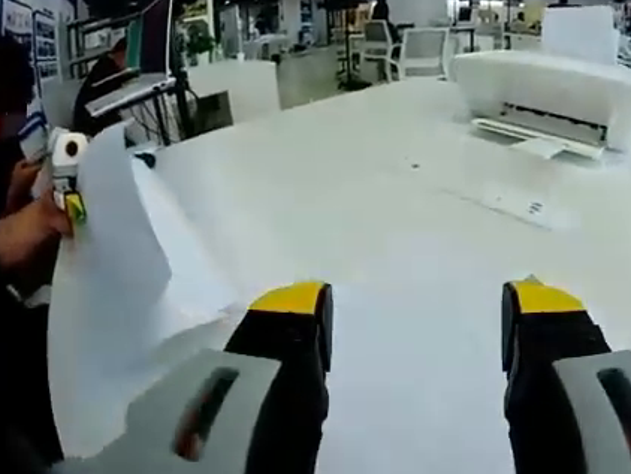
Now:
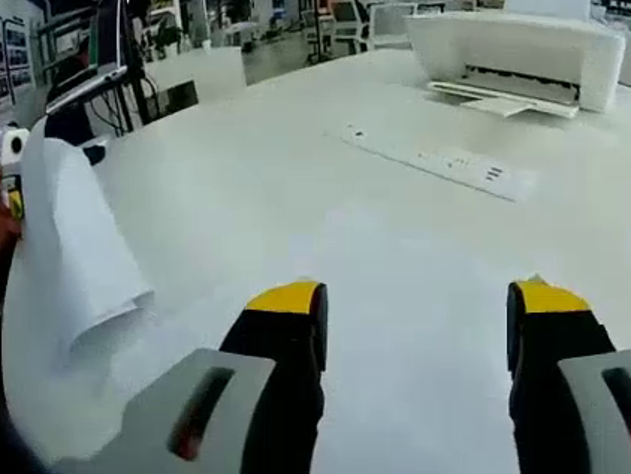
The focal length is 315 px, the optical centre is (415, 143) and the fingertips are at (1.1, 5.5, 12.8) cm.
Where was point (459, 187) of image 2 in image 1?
[499, 220]
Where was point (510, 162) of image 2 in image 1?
[548, 198]
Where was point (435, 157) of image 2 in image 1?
[478, 192]
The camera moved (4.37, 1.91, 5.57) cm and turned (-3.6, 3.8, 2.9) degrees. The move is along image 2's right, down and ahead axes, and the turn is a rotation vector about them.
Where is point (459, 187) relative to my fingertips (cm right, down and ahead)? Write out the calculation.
Same point in image 1: (499, 220)
Lens distortion: too large to triangulate
Depth by eye ≈ 31.5 cm
Right of the camera = (x - centre x) × depth / focal length = (459 - 415) × 31.5 / 315 = 4.4 cm
Down from the camera = (y - centre y) × depth / focal length = (187 - 143) × 31.5 / 315 = 4.4 cm
Offset = (right, down, depth) - fingertips = (4.4, 4.4, 31.5) - (1.1, 5.5, 12.8) = (3.3, -1.1, 18.7) cm
Would the fingertips close on that exact spot? no
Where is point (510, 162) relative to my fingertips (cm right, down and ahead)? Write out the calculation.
Same point in image 1: (548, 198)
Lens distortion: too large to triangulate
Depth by eye ≈ 35.7 cm
Right of the camera ≈ 11.1 cm
Down from the camera ≈ 2.2 cm
Offset = (right, down, depth) - fingertips = (11.1, 2.2, 35.7) - (1.1, 5.5, 12.8) = (10.0, -3.3, 22.9) cm
Would the fingertips close on that exact spot? no
